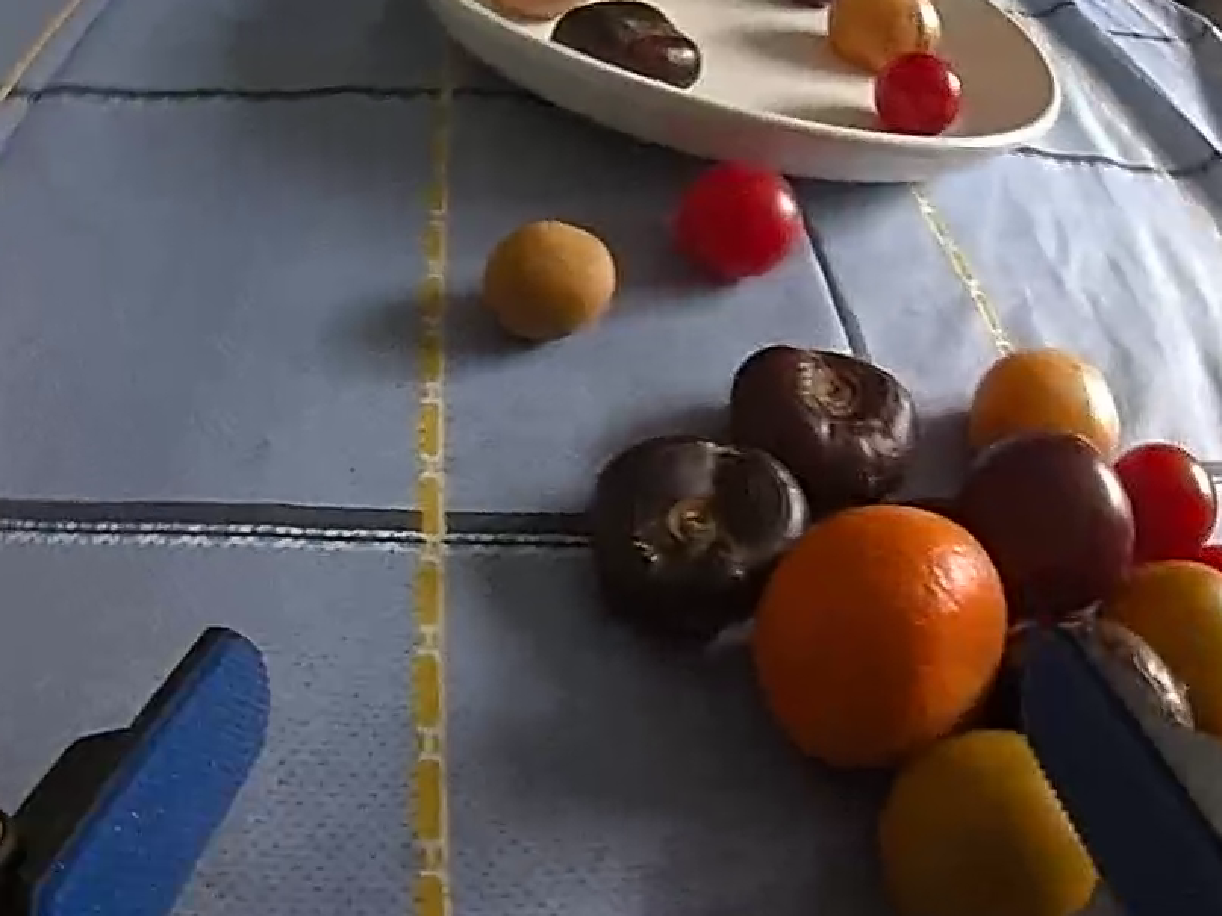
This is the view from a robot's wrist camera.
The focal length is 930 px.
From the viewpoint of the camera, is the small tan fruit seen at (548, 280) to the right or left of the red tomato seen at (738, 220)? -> Left
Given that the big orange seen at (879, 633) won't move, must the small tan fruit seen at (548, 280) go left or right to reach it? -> Right
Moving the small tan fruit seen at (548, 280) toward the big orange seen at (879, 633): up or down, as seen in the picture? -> Down
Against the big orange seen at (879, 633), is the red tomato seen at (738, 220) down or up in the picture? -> Up
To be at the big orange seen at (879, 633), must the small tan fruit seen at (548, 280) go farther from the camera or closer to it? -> Closer
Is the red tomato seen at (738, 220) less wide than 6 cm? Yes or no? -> Yes
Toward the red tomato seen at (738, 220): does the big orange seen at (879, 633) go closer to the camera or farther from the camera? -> Farther
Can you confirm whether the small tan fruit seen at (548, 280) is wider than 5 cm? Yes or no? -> No
